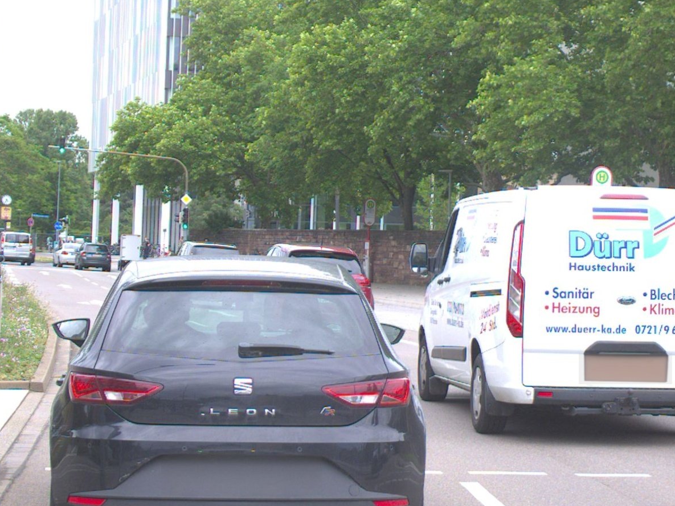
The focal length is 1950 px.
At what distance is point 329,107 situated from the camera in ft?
244

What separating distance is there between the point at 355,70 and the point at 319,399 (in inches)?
2420

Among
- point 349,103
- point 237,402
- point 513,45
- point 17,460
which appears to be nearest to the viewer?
point 237,402

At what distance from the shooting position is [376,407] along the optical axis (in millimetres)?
8085

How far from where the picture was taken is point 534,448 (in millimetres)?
15159

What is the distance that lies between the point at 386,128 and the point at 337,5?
222 inches

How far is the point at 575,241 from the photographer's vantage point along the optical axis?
14.4 m

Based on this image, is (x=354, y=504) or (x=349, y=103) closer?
(x=354, y=504)

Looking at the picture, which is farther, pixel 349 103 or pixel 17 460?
pixel 349 103

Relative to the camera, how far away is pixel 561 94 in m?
58.9

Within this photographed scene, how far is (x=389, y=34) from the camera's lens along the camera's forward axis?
68.4 m

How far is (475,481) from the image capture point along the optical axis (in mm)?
12960

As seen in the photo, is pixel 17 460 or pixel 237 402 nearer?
pixel 237 402

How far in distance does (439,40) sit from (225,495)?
58.2 meters

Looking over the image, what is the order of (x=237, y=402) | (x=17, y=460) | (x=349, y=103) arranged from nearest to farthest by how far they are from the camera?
(x=237, y=402) < (x=17, y=460) < (x=349, y=103)

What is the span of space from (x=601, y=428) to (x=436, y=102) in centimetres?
5185

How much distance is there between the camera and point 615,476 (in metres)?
13.5

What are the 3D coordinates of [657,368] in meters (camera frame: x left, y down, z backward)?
(-2.36, 0.85, -14.41)

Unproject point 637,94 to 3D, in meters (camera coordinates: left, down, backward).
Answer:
(-9.56, -5.02, -62.12)

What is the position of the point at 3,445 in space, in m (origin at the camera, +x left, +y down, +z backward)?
(2.48, 1.42, -14.50)

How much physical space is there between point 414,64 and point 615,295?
52918 mm

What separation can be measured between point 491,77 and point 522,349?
56445 mm

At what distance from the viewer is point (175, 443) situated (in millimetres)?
8009
